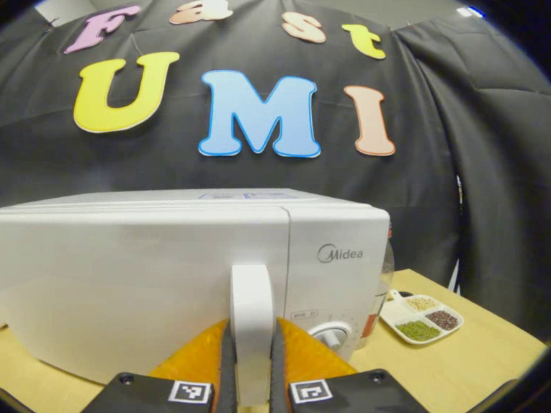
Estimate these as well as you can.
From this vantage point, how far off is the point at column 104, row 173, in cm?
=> The camera is 51.7 centimeters from the point at column 104, row 173.
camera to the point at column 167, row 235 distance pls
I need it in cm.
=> Estimated at 13.1 centimeters.
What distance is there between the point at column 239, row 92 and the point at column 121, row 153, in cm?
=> That's roughly 41.2 centimeters.
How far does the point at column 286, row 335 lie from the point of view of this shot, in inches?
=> I'd say 4.5 inches.
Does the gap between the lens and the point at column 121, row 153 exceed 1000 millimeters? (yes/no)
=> No.
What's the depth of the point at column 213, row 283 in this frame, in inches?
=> It's 5.5 inches away.
